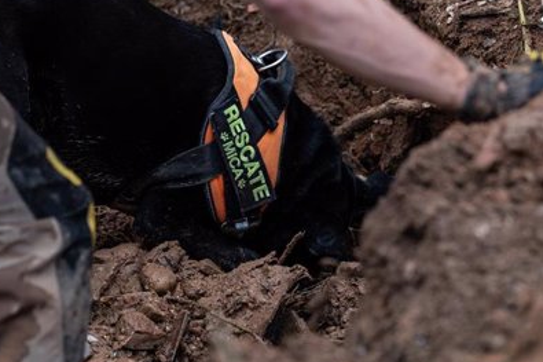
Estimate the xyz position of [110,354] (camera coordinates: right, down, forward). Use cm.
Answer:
(-48, 51, 753)

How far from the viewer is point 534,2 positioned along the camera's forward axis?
9.39 meters

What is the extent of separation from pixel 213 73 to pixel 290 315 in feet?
2.65

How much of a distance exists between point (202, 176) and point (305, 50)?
2.35 metres

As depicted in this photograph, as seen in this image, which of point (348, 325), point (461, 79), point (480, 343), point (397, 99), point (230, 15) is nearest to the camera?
point (480, 343)

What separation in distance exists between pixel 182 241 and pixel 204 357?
2.95 ft

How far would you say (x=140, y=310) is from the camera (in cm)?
778

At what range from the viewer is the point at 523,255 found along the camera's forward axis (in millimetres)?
4428

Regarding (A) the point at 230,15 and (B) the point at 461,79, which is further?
(A) the point at 230,15

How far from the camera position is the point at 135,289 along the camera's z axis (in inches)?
316

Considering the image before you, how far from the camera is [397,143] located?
379 inches

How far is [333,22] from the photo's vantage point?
4844mm

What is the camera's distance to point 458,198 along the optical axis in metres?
4.73

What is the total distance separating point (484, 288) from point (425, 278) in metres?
0.19

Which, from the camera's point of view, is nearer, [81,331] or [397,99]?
[81,331]

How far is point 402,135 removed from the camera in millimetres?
9575

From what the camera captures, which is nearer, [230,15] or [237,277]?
[237,277]

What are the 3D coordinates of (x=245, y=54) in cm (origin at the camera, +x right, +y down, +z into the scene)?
(-9, -41, 832)

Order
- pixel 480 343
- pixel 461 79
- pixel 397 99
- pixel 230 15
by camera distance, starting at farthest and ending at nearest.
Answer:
pixel 230 15, pixel 397 99, pixel 461 79, pixel 480 343

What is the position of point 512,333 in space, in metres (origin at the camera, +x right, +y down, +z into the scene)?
(0.39, 0.25, 4.17)

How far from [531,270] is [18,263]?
60.6 inches

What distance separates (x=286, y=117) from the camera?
8329 mm

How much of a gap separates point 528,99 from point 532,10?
422cm
